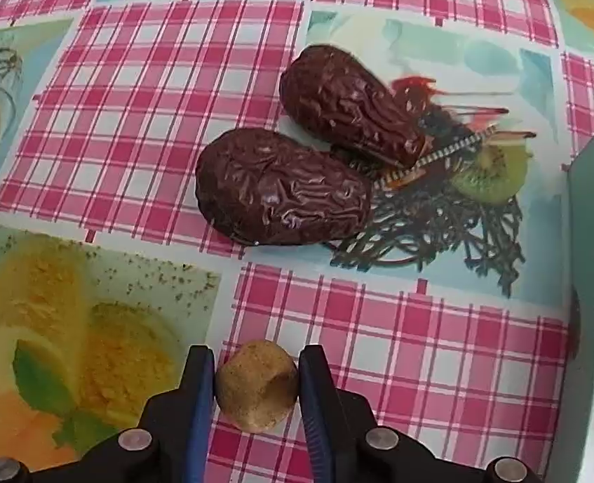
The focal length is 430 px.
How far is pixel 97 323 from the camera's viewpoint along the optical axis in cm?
14.0

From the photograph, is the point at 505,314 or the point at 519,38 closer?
the point at 505,314

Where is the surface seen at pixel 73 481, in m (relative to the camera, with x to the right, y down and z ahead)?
(-0.038, 0.042, 0.059)

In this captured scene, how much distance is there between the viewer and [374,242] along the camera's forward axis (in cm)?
14.4

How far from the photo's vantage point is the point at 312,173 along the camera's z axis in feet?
0.416

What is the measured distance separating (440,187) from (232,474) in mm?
121

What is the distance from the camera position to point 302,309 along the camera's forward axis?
0.454 feet

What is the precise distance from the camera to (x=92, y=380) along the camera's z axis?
0.439 feet

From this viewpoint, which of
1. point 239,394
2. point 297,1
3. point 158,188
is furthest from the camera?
point 297,1

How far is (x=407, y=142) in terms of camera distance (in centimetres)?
13.7

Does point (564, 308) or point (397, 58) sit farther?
point (397, 58)

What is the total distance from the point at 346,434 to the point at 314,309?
0.060 meters

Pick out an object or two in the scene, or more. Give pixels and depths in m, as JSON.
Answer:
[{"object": "small brown fruit", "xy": [257, 385], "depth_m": 0.111}, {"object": "tray", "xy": [587, 215], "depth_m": 0.124}]

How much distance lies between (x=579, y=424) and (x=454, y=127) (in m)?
0.114

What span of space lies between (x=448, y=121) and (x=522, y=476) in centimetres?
13.0

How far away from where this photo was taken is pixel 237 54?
0.172 meters

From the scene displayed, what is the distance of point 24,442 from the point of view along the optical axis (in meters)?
0.126

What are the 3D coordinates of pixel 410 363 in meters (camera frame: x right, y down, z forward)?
(0.037, 0.038, 0.131)
